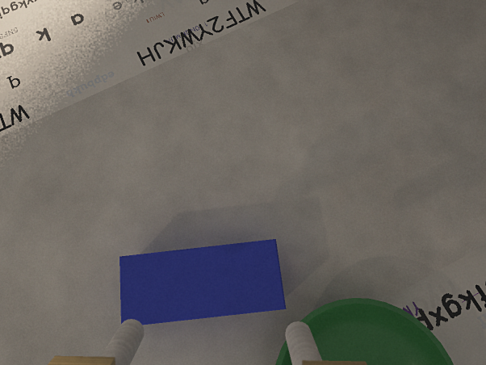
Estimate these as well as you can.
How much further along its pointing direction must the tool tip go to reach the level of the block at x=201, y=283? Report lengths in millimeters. 44 mm
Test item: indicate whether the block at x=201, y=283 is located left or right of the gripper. Left
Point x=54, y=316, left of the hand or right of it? Left
